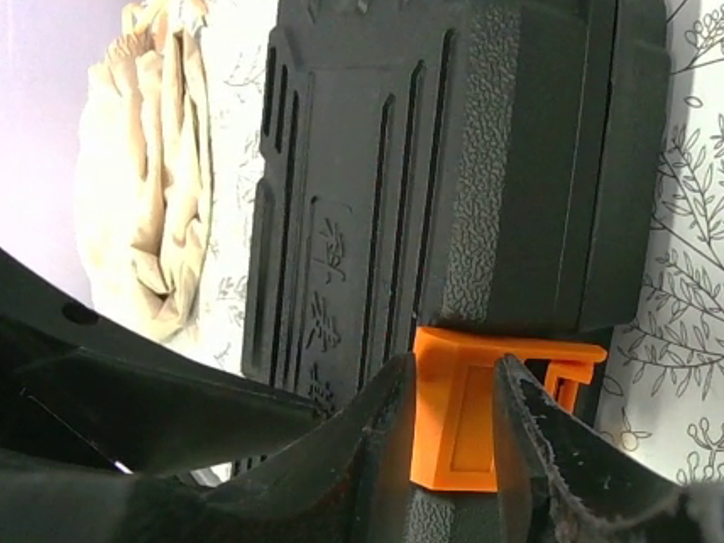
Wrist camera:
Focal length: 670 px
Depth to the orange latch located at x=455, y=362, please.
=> approximately 146 millimetres
